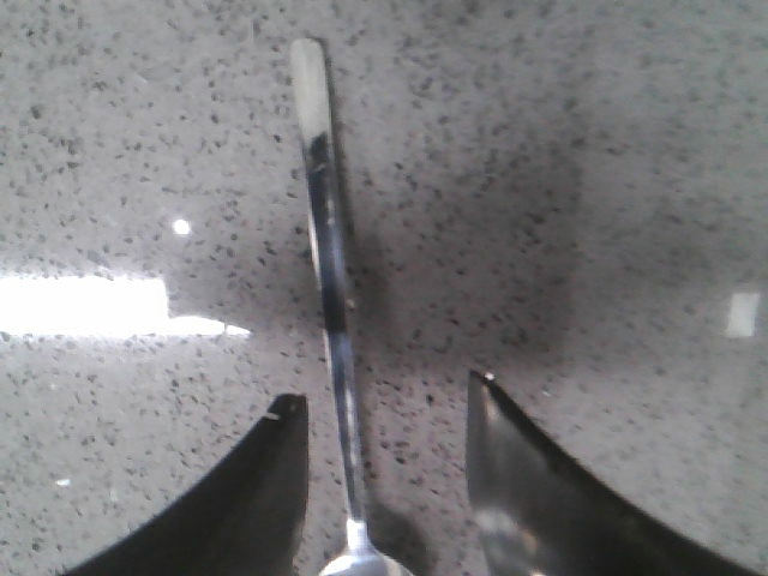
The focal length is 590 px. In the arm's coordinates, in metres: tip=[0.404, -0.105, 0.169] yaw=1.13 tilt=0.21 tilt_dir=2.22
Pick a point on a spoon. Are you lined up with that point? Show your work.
Spoon: at (361, 558)
Where the gripper would land: (373, 353)
Offset right in the image ≈ -0.005 m
Offset up in the image ≈ -0.064 m
Image right, in the arm's axes = (cos(yaw), sin(yaw)) = (cos(1.13), sin(1.13)) = (0.427, 0.904)
Image up, in the arm's axes = (-sin(yaw), cos(yaw)) = (-0.904, 0.427)
Move = offset right × image right + offset up × image up = -0.005 × (0.427, 0.904) + (-0.064) × (-0.904, 0.427) = (0.056, -0.032) m
Goal = tip + move = (0.404, -0.105) + (0.056, -0.032) = (0.460, -0.137) m
Length of the move = √(0.056² + (-0.032)²) = 0.064 m
Lined up (within 0.02 m)? 0.064 ≥ 0.02, so no
